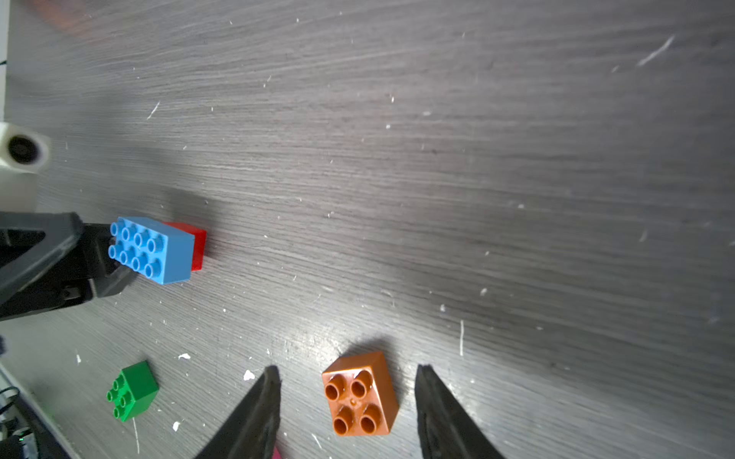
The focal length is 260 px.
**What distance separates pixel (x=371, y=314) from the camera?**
The camera is 150 mm from pixel (x=371, y=314).

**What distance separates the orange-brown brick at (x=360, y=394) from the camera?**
The camera is 132 mm from the orange-brown brick at (x=360, y=394).

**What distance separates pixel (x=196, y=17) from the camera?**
The camera is 218 mm from pixel (x=196, y=17).

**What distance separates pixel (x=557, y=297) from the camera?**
The camera is 112 mm from pixel (x=557, y=297).

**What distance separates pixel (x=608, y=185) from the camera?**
The camera is 105 mm from pixel (x=608, y=185).

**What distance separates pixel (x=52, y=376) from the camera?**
The camera is 343 mm from pixel (x=52, y=376).

